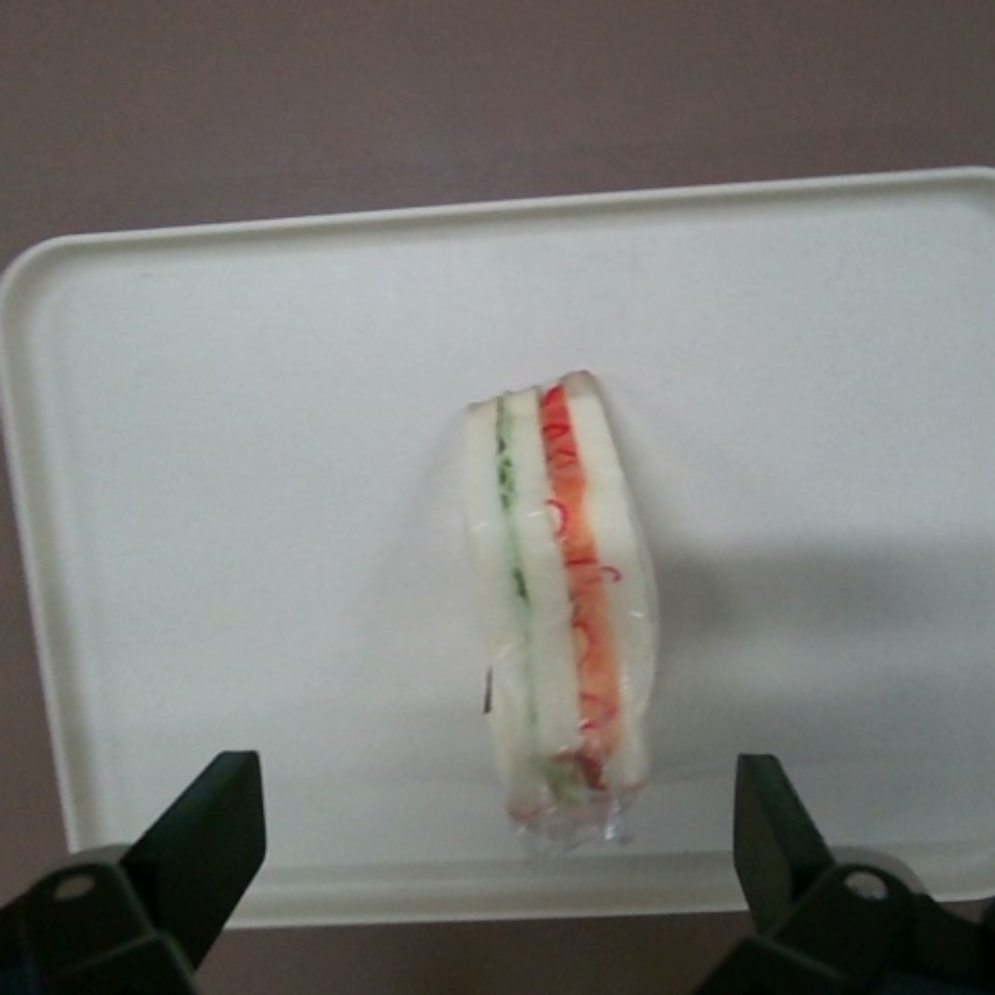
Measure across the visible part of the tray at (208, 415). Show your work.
Physical span ≈ 27.3 cm
Edges: (522, 202), (574, 918)
Apparent span = √((574 - 522)² + (918 - 202)²) = 718 px
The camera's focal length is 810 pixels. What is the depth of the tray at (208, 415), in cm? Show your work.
Depth = focal length · physical span / apparent span = 810 · 27.3 / 718 = 30.8 cm
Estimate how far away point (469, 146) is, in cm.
28.4
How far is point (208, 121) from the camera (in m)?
0.287
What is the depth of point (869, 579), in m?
0.297
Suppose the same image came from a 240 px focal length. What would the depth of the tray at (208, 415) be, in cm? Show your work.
Depth = focal length · physical span / apparent span = 240 · 27.3 / 718 = 9.1 cm
